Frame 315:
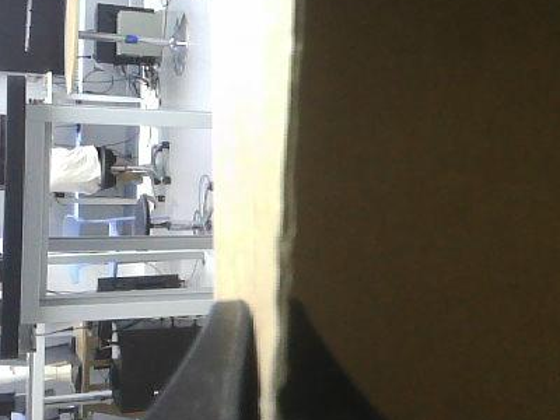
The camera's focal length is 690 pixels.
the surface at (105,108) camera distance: 6 feet
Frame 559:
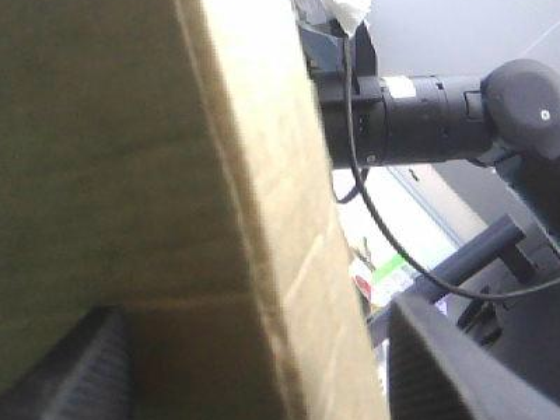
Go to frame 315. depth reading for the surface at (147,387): 10 feet
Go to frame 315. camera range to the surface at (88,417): 10 feet
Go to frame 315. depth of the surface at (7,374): 8 feet
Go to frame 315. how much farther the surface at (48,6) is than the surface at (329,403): 15 feet
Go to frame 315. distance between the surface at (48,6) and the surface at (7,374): 10 feet
